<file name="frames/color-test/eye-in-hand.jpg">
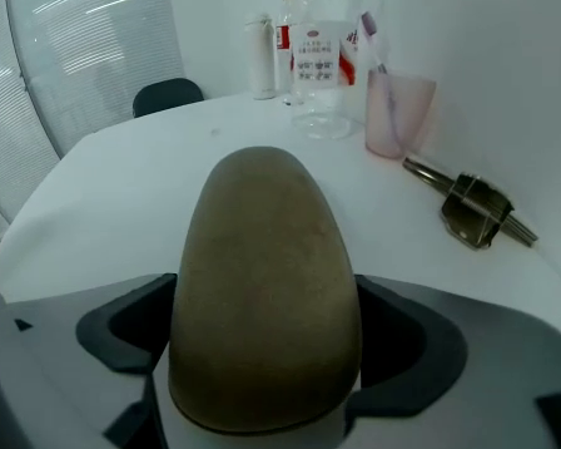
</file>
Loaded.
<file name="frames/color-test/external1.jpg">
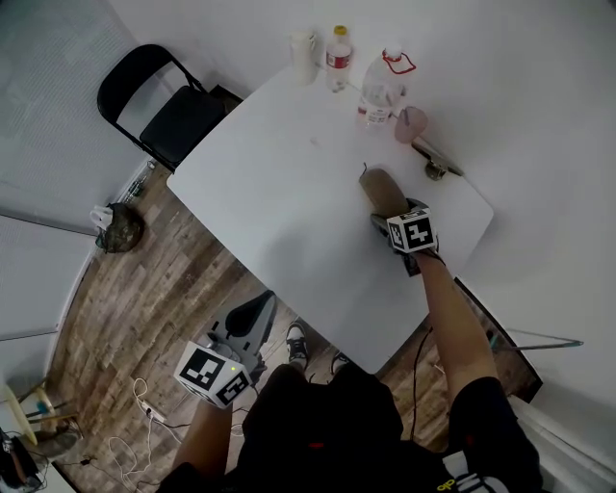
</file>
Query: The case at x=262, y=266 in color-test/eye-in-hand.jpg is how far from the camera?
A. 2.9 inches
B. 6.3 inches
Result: A
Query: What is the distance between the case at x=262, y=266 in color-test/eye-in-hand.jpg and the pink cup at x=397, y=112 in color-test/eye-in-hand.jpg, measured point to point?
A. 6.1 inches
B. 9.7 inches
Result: B
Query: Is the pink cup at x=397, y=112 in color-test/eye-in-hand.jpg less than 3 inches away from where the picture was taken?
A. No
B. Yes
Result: A
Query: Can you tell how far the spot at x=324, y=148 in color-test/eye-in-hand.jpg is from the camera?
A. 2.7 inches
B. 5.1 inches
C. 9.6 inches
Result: C
